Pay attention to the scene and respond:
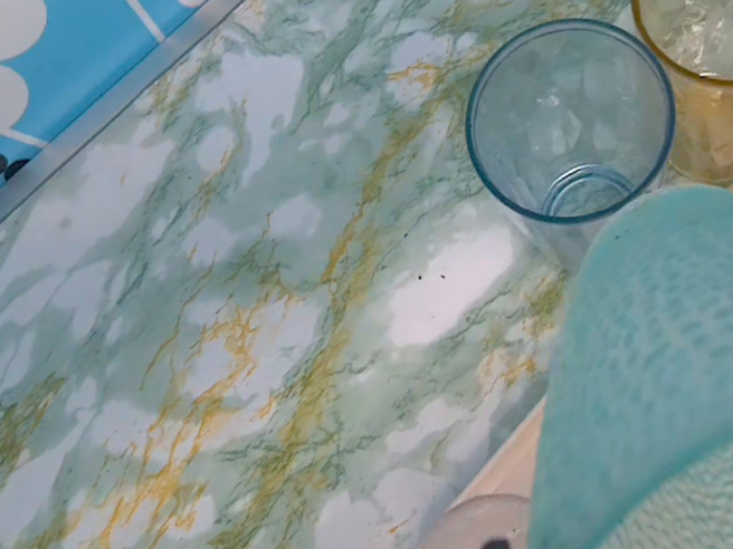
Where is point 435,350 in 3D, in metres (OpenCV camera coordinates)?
(0.042, 0.037, 0.423)

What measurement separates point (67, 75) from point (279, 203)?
0.185m

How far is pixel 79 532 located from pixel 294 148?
0.227 m

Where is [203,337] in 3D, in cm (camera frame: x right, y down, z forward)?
(-8.7, 2.9, 47.4)

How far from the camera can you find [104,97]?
22.20 inches

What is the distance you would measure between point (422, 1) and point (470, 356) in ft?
0.716

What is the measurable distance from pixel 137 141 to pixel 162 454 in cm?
18.7

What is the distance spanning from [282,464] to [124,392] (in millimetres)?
107

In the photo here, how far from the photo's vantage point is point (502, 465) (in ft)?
1.285

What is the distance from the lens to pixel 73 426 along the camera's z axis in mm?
488

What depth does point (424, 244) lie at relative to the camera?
0.439 metres

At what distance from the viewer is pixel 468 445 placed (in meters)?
0.406

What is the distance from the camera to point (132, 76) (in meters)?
0.560

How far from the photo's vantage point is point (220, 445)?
455mm

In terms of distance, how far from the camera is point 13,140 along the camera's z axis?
561 millimetres

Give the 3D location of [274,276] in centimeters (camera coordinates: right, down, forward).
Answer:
(-4.8, -0.3, 46.8)

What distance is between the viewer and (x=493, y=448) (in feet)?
1.314
